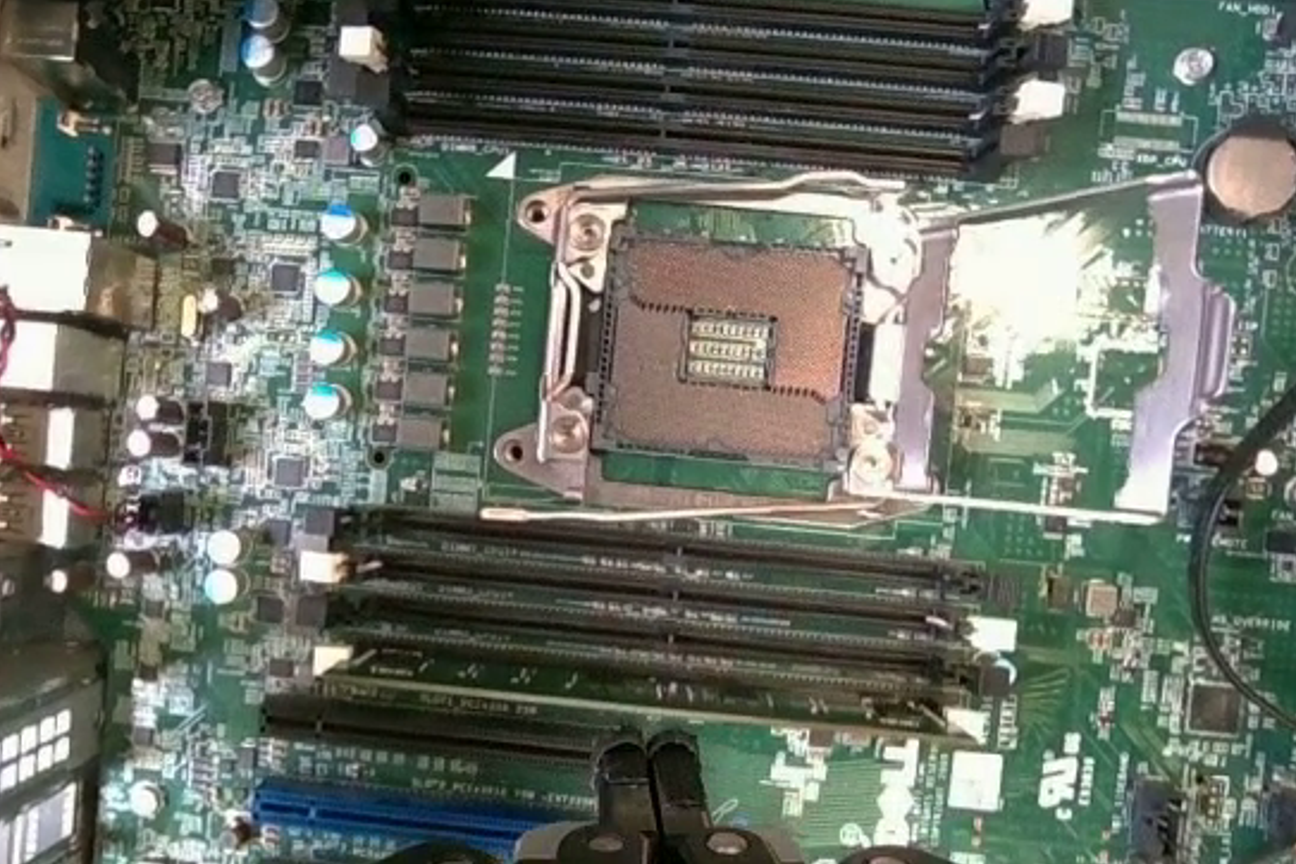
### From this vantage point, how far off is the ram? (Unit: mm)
Its depth is about 221 mm.

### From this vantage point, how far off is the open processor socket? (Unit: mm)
Its depth is about 218 mm.

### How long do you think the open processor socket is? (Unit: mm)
Roughly 133 mm.

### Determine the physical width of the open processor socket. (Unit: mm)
roughly 79 mm

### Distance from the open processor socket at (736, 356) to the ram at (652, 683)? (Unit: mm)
approx 79 mm

